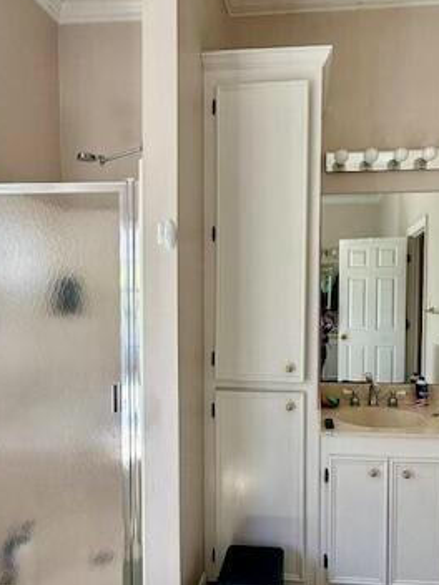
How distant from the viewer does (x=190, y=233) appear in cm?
187

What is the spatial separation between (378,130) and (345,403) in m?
1.45

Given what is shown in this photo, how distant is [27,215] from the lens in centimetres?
188

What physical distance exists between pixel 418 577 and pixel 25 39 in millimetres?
3129

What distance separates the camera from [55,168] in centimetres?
279

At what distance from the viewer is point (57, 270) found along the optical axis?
187 cm

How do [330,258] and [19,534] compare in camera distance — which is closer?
[19,534]

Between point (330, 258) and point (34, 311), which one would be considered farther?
point (330, 258)

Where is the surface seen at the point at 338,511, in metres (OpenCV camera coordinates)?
(0.52, 0.96, 1.97)

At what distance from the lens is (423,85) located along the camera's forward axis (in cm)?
244

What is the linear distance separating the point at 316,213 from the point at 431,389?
3.74 ft

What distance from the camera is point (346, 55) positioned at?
2.52 m

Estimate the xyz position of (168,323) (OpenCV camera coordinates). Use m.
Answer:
(-0.17, 0.11, 1.70)

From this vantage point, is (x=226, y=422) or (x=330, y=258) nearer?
(x=226, y=422)

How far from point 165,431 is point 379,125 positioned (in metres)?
1.90

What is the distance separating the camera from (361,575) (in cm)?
194

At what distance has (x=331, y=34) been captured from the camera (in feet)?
8.37

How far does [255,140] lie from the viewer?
204 cm

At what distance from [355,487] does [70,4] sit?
113 inches

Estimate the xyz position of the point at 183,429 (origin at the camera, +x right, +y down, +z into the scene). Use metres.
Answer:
(-0.12, 0.51, 1.76)

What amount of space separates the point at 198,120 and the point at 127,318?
87 cm
